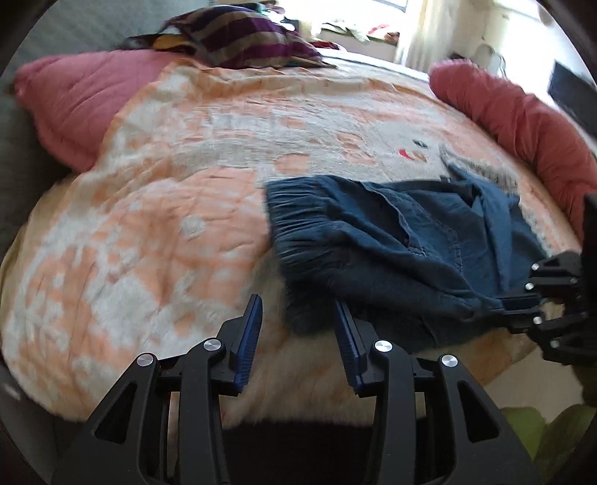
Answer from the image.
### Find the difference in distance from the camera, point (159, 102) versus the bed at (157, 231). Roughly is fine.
The distance from the camera to point (159, 102) minus the distance to the bed at (157, 231) comes out to 4 inches.

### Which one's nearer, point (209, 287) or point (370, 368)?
Of point (209, 287) and point (370, 368), the one in front from the camera's view is point (370, 368).

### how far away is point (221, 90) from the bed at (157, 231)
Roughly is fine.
The actual distance between the bed at (157, 231) and point (221, 90) is close to 16 inches.

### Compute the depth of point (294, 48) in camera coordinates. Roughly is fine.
Measured from the camera, point (294, 48) is 24 inches away.

